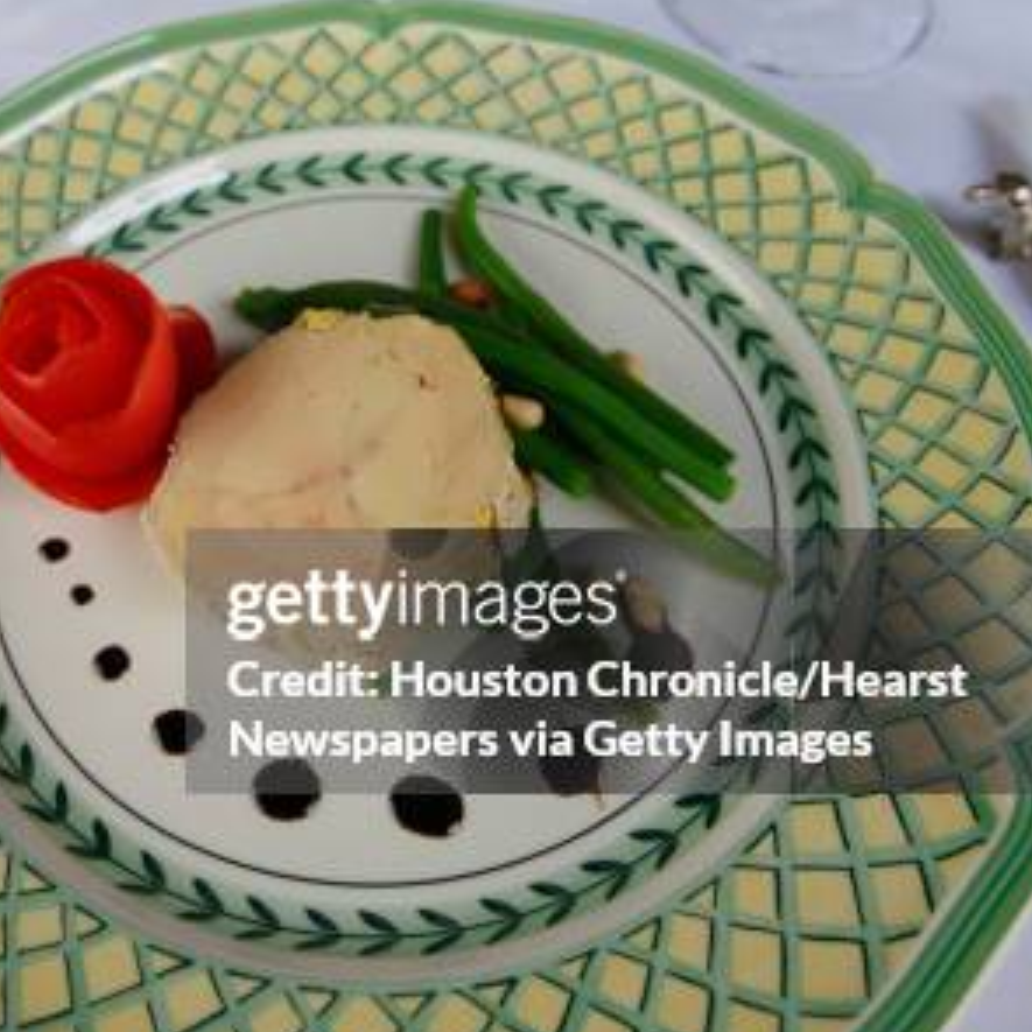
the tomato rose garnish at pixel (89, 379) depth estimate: 365 mm.
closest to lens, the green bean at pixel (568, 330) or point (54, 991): Point (54, 991).
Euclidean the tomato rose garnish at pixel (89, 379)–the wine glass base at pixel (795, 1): 225 mm.
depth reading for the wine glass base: 484 mm.
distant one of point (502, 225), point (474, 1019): Point (502, 225).
